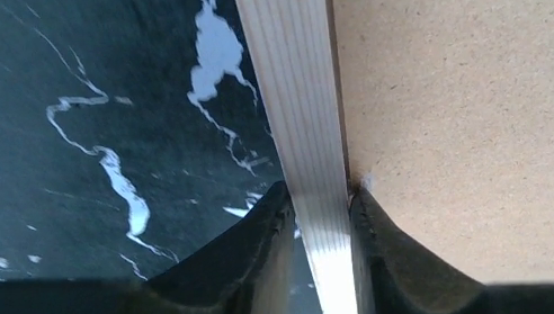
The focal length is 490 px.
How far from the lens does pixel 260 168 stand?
5.99 inches

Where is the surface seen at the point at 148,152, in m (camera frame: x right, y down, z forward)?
(-0.037, -0.001, 0.144)

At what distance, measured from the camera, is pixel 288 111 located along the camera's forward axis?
11.9cm

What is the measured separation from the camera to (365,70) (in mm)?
112

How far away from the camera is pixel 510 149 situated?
13.3 cm

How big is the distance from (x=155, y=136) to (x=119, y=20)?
3.9 centimetres

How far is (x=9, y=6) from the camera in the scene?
0.343 feet

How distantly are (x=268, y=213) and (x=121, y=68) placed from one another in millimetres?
49

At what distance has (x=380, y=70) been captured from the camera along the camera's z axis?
0.112m

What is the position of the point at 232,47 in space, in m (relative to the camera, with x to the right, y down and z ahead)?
(-0.010, -0.026, 0.115)

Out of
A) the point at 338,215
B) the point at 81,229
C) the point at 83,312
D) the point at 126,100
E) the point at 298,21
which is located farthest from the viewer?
the point at 81,229

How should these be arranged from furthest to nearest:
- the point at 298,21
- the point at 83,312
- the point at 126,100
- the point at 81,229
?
the point at 81,229 → the point at 126,100 → the point at 298,21 → the point at 83,312

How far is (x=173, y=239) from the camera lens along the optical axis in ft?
0.604

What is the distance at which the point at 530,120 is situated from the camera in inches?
4.90

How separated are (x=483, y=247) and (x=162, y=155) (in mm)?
119

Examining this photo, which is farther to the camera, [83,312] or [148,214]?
[148,214]

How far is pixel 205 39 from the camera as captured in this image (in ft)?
0.370

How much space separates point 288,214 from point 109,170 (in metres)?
0.055

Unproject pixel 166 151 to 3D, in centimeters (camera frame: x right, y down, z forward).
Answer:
(-3.1, -0.2, 14.4)

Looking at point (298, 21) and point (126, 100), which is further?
point (126, 100)

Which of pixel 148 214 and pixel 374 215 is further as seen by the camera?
pixel 148 214

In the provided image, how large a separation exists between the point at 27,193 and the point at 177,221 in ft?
0.152

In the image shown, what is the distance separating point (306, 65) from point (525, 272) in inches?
5.85
